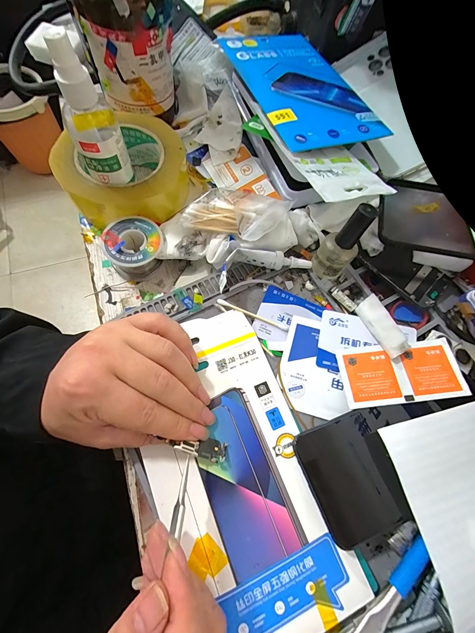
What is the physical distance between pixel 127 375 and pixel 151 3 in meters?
0.333

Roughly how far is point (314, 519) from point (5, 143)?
154.1cm

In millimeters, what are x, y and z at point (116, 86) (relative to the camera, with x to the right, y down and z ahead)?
(-129, -246, 287)

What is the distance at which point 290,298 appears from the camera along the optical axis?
0.263 m

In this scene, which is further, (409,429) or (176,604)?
(409,429)

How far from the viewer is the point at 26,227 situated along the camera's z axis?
3.655 feet

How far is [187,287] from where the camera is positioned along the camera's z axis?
0.261 m

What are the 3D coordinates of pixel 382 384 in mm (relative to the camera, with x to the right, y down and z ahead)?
(122, 57, 226)

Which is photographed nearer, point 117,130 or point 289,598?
point 289,598

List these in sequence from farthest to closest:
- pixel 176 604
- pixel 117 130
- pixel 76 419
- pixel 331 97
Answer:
pixel 331 97 > pixel 117 130 > pixel 76 419 > pixel 176 604

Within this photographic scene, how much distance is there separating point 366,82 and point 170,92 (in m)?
0.229

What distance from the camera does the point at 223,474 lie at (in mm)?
203

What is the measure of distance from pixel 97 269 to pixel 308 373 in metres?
0.227

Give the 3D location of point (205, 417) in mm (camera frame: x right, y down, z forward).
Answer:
(-25, 77, 207)

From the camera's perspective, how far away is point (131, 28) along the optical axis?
245 millimetres

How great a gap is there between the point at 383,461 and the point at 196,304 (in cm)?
19.6

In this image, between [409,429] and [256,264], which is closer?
[409,429]

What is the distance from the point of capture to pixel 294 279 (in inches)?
10.82

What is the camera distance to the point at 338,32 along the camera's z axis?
0.310m

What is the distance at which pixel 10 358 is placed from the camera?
18.5 cm

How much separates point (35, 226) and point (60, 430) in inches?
50.09

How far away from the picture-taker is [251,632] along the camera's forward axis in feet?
0.570

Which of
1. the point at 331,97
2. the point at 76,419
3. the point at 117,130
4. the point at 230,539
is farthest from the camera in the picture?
the point at 331,97
